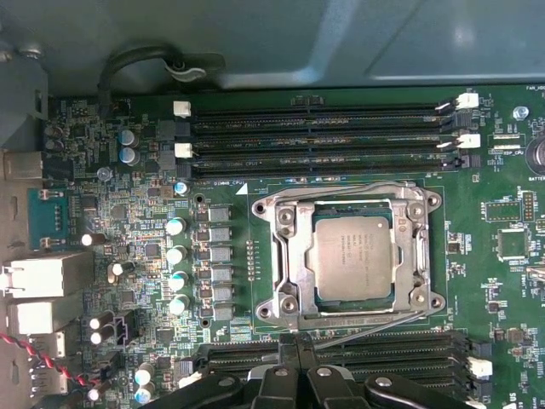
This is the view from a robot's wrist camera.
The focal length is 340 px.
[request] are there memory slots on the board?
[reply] Yes, there are long black memory slots on it.
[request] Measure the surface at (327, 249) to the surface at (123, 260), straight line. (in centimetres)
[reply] 10.7
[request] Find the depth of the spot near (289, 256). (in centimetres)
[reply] 17.5
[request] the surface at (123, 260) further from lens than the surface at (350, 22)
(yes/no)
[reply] Yes.
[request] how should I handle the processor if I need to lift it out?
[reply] Hold it by its edges and lift straight up, without touching the contacts underneath.
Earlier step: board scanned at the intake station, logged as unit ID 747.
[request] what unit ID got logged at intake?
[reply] Unit ID 747
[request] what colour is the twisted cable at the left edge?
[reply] Red and black
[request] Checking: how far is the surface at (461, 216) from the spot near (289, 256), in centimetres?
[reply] 9.8
